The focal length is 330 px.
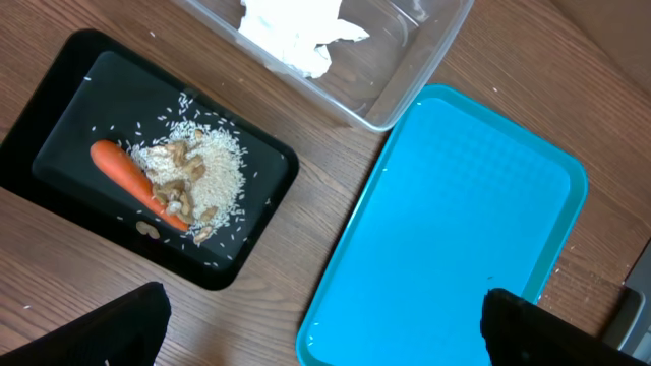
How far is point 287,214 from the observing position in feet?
1.371

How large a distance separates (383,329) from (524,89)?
0.387 metres

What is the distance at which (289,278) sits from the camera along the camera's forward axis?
0.425 meters

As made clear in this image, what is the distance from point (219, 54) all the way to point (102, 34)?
0.126 metres

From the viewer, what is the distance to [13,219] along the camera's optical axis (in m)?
0.368

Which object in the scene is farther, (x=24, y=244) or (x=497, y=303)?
(x=24, y=244)

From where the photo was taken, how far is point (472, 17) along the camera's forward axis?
43.9cm

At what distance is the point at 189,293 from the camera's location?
16.01 inches

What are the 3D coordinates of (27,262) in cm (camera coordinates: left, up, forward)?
(34.3, -9.0, 37.4)

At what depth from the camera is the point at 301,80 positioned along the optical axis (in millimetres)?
319

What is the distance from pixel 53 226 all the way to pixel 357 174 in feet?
1.190

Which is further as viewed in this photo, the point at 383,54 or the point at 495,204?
the point at 495,204

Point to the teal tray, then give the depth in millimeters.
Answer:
[458,224], 457 millimeters

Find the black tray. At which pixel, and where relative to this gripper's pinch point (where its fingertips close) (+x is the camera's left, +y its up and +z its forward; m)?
(61,101), offset (0.293, 0.125, 0.265)

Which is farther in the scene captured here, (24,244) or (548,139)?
(548,139)

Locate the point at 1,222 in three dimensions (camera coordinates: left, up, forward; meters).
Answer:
(0.365, -0.042, 0.366)

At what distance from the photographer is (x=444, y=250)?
1.497ft

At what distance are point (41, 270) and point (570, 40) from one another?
74.8 cm

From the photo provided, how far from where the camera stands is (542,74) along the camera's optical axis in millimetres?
463
